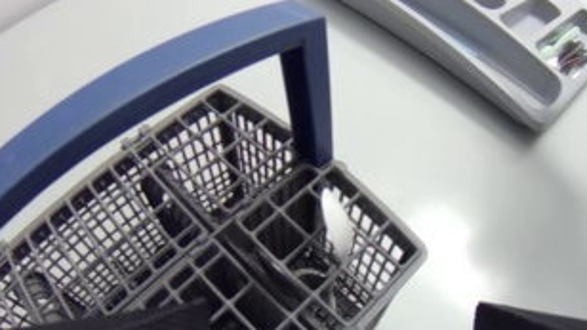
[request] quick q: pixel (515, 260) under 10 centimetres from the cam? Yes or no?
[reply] No
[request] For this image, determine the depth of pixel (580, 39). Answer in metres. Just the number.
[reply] 0.474
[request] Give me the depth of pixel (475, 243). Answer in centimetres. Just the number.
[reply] 31.0
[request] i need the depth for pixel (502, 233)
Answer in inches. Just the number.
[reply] 12.4
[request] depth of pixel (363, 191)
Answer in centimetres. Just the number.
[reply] 19.6
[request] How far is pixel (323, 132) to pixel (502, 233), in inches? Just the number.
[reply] 8.3
